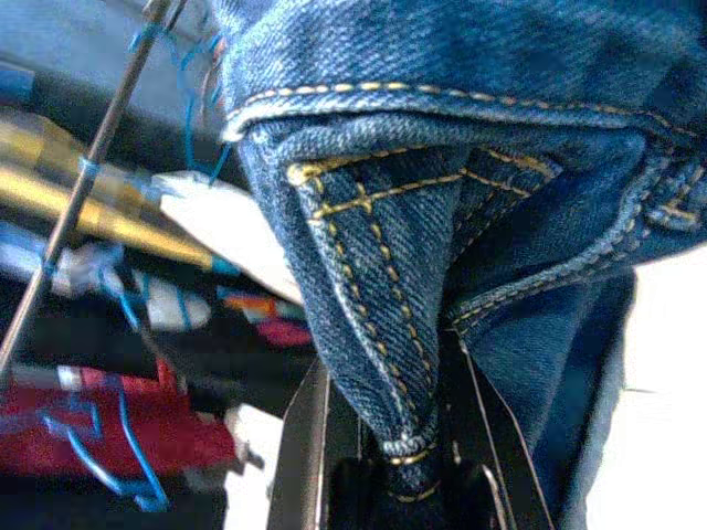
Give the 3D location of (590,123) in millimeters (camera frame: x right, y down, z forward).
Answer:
(39, -24, 75)

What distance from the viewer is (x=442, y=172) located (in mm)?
65

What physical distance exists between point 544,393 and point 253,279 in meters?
0.646

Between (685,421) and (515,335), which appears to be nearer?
(515,335)

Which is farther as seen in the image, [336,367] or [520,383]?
[520,383]

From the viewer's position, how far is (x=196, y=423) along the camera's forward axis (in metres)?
0.833

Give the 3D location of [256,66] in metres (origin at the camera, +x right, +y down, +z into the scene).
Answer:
(-0.014, -0.028, 0.063)

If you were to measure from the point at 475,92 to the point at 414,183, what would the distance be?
1.5cm

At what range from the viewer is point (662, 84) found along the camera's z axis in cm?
7.3

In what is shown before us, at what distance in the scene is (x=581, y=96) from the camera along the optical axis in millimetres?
71

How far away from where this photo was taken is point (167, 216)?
649 mm

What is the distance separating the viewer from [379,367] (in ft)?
0.216

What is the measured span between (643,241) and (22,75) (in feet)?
2.695

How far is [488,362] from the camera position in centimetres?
11.0

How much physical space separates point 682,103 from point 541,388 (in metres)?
0.070

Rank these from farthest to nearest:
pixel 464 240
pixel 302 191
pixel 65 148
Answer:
1. pixel 65 148
2. pixel 464 240
3. pixel 302 191

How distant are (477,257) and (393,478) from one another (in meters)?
0.047

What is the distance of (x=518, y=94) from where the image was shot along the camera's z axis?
0.067m

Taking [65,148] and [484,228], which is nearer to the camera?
[484,228]

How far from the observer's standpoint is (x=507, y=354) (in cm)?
11.1

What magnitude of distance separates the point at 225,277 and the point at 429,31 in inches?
26.35

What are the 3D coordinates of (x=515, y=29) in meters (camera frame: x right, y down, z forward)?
(0.022, -0.033, 0.063)

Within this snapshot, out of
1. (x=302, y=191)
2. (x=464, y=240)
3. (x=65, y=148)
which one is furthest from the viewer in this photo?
(x=65, y=148)
